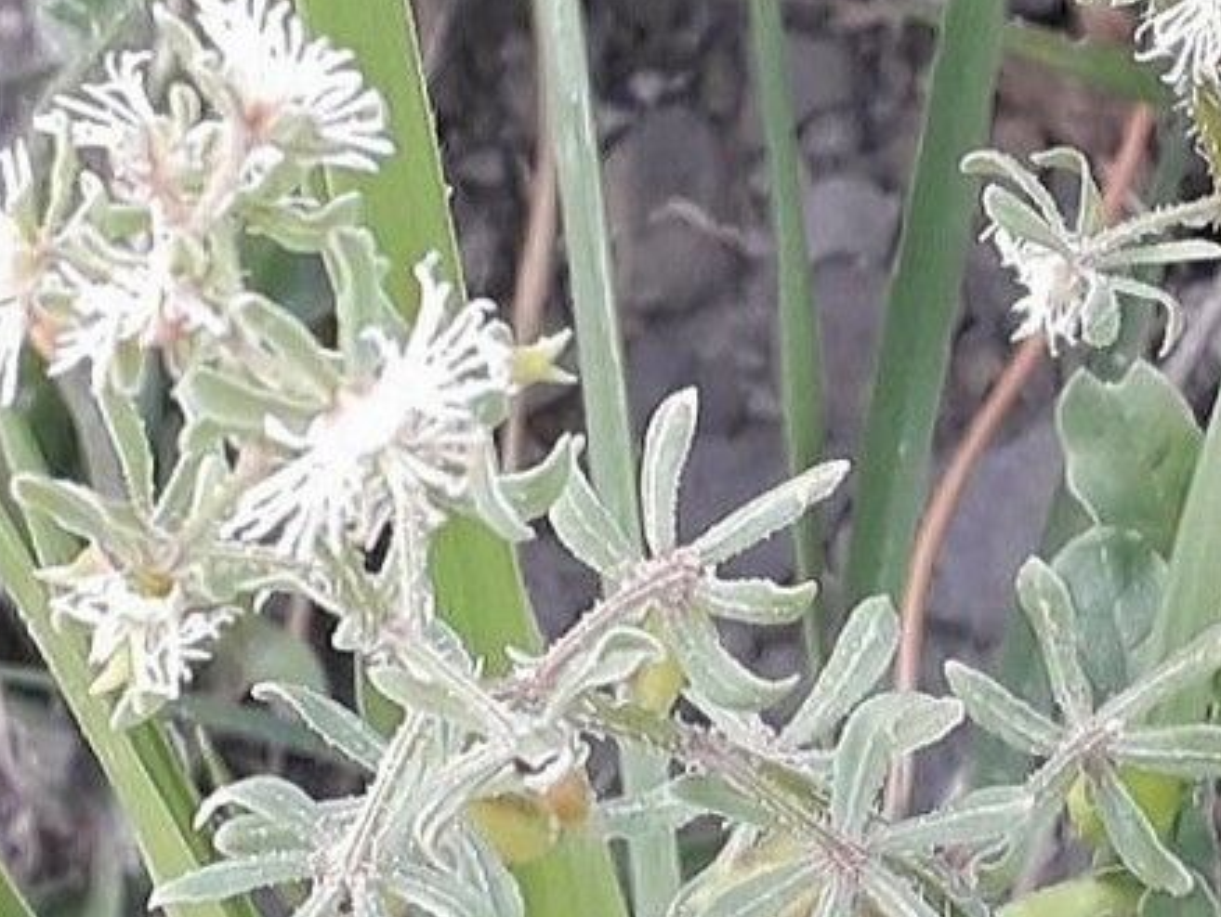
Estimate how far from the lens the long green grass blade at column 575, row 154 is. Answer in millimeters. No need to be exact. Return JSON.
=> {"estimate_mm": 324}
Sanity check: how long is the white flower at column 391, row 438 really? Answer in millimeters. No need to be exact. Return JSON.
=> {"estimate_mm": 18}
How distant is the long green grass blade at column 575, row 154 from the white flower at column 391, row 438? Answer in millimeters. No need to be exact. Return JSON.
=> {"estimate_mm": 87}
